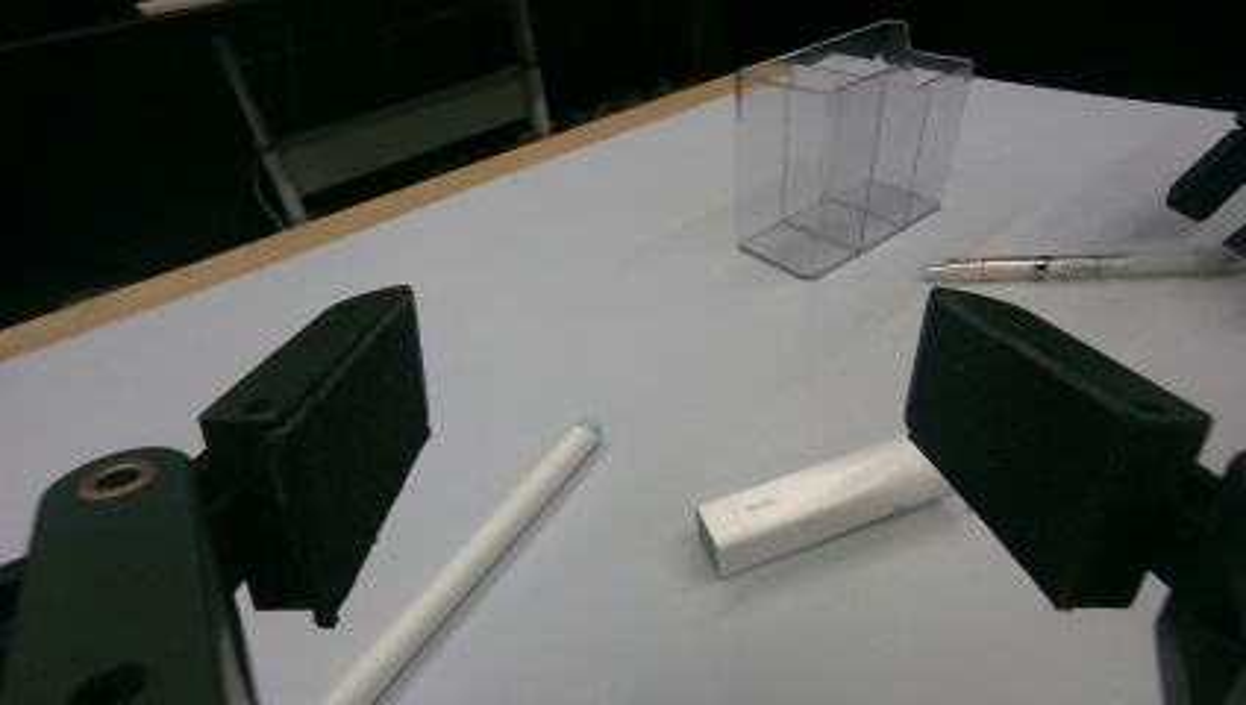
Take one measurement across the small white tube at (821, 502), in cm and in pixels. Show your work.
Actual size ~ 2.3 cm
Edges: (808, 467), (833, 533)
Size in pixels = sqrt((833 - 808)**2 + (533 - 467)**2) = 71 px
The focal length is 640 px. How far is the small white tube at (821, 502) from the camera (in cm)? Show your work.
Depth = focal length * actual size / size in pixels = 640 * 2.3 / 71 = 20.7 cm
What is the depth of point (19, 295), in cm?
164.0
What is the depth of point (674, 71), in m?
2.935
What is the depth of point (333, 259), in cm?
43.9
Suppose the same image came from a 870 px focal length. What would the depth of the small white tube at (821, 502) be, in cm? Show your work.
Depth = focal length * actual size / size in pixels = 870 * 2.3 / 71 = 28.2 cm
